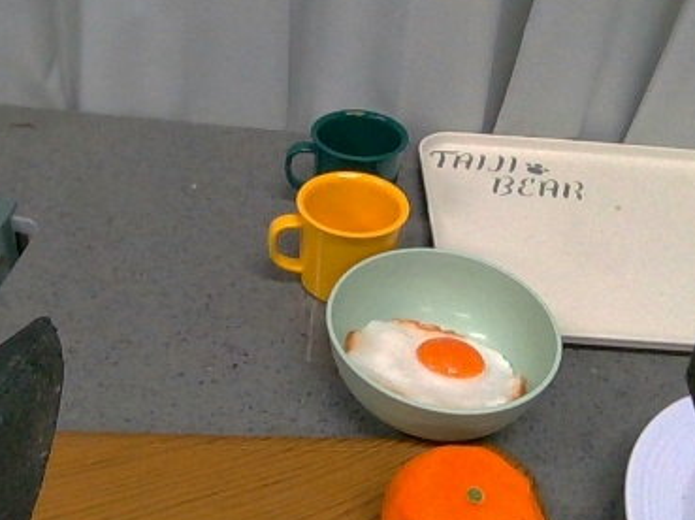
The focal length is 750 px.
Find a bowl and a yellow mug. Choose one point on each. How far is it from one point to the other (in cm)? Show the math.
Bowl: pixel (454, 291), depth ~ 47.9 cm
Yellow mug: pixel (345, 236), depth ~ 47.3 cm
Gap in the image plane ~ 7.8 cm
Depth gap = 47.9 - 47.3 = 0.6 cm
Distance = sqrt(gap in the image plane**2 + depth gap**2) = sqrt(7.8**2 + 0.6**2) = 7.8 cm
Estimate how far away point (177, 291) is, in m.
0.525
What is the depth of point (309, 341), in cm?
48.7
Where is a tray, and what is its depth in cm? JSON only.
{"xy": [643, 243], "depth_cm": 59.9}
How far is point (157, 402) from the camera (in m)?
0.439
